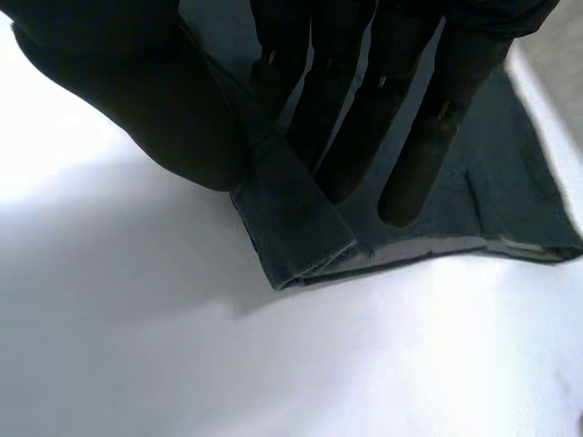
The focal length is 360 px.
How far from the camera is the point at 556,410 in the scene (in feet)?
0.879

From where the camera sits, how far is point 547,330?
0.303 meters

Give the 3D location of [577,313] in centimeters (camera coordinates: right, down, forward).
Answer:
(27.9, 9.5, 34.2)

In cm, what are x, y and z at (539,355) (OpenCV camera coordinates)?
(20.2, 11.2, 28.5)

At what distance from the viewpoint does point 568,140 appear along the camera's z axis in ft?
1.798

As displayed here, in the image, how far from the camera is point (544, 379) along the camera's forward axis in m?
0.276

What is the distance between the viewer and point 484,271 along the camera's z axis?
0.290 metres

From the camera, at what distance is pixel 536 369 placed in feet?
0.904

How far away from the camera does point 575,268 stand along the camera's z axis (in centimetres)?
37.1

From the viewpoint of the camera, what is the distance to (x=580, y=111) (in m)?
0.534

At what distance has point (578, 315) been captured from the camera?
0.342 metres
